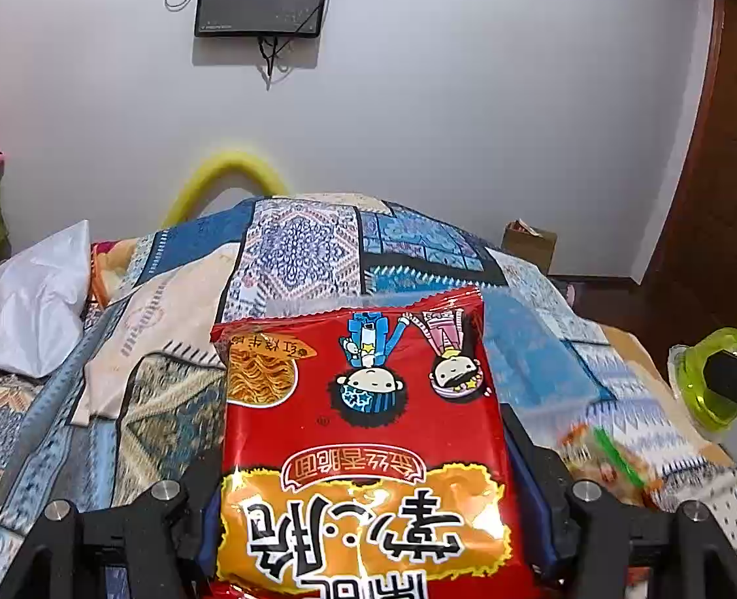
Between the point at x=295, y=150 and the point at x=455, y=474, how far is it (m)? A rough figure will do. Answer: 1.37 metres
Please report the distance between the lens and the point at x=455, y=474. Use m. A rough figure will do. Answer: 0.08 metres
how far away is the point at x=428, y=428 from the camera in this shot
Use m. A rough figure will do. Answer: 0.09 metres
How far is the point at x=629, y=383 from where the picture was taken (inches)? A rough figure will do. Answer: 16 inches
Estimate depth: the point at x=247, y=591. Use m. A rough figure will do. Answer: 0.06 metres
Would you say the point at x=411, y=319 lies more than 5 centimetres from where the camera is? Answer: yes
